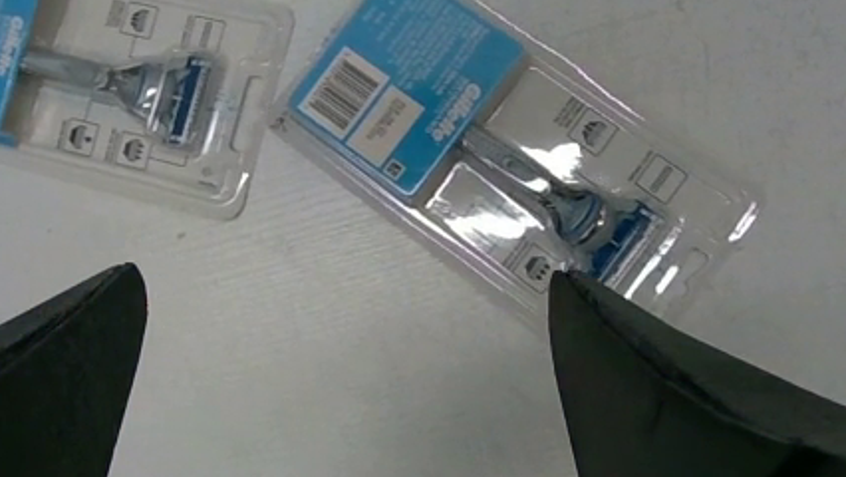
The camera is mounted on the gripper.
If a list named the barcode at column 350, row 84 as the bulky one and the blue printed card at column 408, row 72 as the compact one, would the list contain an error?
yes
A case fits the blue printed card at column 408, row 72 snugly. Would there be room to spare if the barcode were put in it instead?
yes
